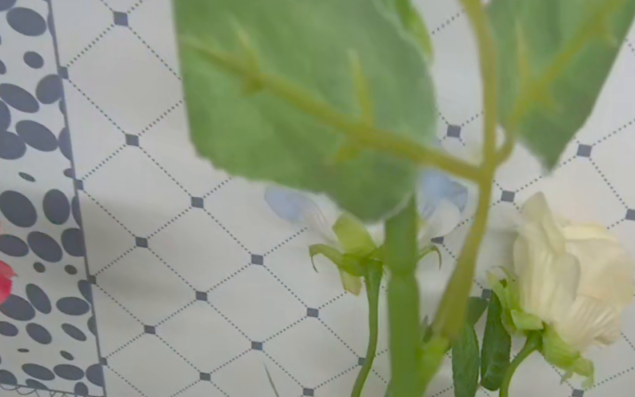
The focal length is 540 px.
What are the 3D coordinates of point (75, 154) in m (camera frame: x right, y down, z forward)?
(-0.129, -0.019, 0.329)

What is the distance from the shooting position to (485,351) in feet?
0.84

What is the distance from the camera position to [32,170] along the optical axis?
33.7 centimetres

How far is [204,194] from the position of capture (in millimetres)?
319

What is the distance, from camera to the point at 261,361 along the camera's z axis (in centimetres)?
34.5

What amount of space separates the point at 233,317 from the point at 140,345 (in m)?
0.07

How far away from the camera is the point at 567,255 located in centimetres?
23.0

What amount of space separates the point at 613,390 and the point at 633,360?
0.90 inches

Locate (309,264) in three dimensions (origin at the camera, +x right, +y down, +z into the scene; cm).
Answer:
(-0.3, 3.7, 31.9)

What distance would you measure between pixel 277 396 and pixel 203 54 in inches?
12.15

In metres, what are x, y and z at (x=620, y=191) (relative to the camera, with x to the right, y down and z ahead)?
(0.161, -0.004, 0.269)

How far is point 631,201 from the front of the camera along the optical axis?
26.9cm

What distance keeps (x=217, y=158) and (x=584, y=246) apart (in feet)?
0.68

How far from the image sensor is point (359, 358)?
0.33 metres

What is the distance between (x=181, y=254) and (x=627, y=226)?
0.26 meters

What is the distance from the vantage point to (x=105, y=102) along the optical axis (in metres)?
0.32

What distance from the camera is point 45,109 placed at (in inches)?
12.79

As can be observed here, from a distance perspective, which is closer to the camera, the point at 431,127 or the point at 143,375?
the point at 431,127

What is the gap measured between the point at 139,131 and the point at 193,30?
0.25 metres

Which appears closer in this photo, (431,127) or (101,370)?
(431,127)
